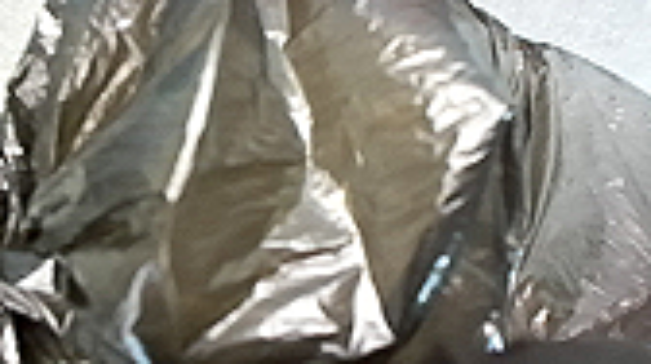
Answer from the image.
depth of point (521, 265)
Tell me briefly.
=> In this image, the depth of point (521, 265) is roughly 11.6 cm.
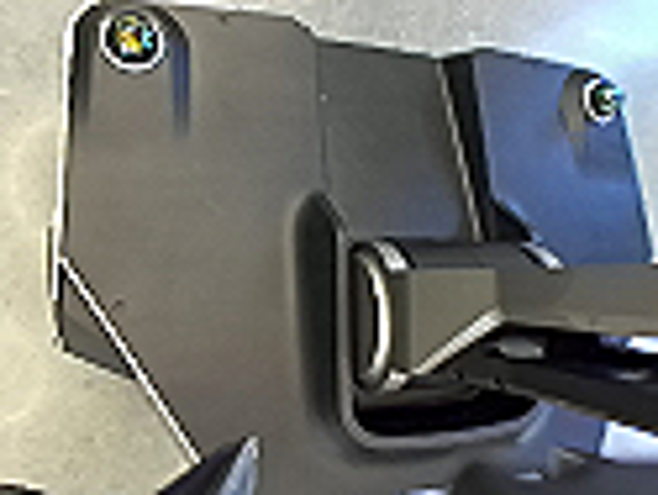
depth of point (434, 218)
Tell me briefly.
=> In this image, the depth of point (434, 218) is roughly 53.5 cm.
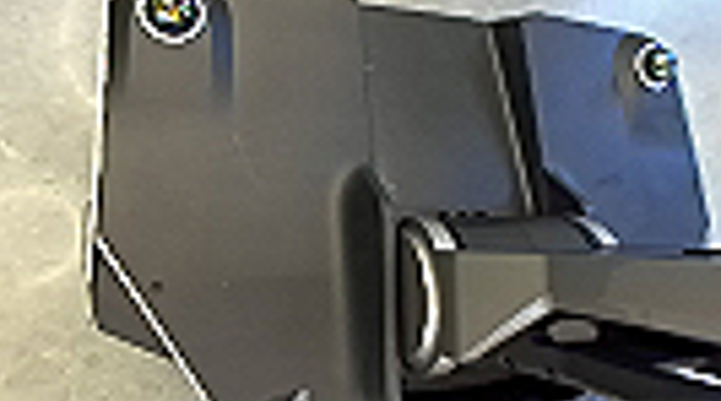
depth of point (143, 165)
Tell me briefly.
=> In this image, the depth of point (143, 165) is roughly 40.1 cm.
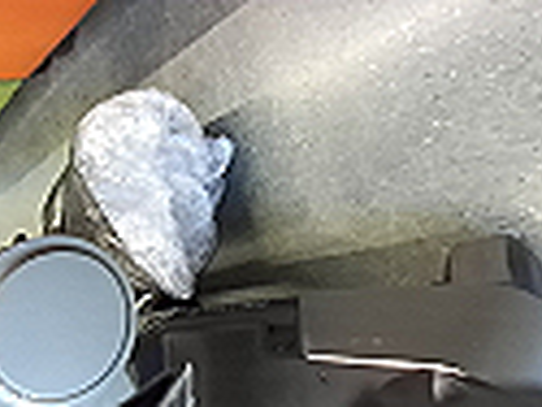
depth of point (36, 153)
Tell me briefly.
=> In this image, the depth of point (36, 153) is roughly 108.5 cm.
